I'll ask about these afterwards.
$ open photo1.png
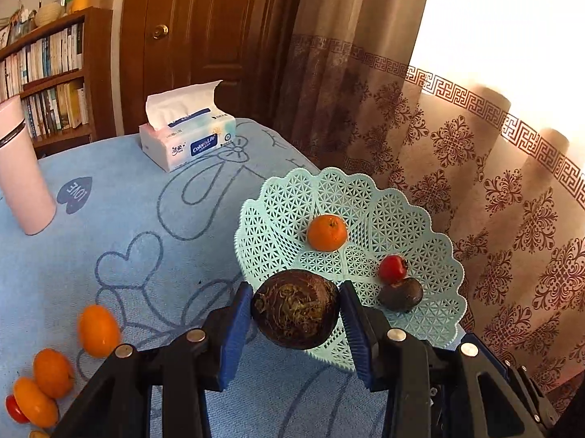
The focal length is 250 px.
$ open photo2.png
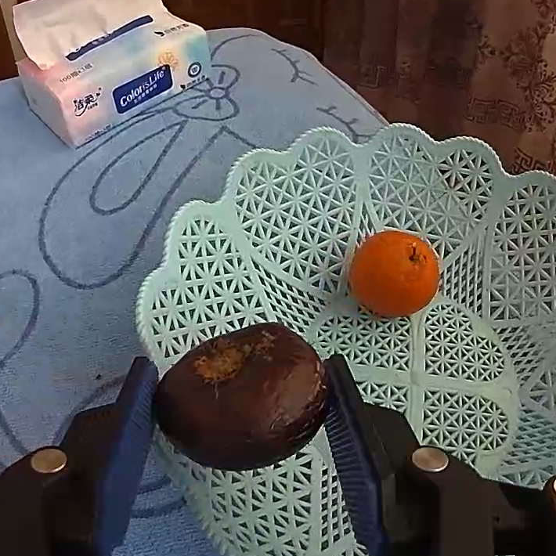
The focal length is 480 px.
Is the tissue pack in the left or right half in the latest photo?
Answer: left
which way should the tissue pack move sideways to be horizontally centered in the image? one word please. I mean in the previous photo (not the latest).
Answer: right
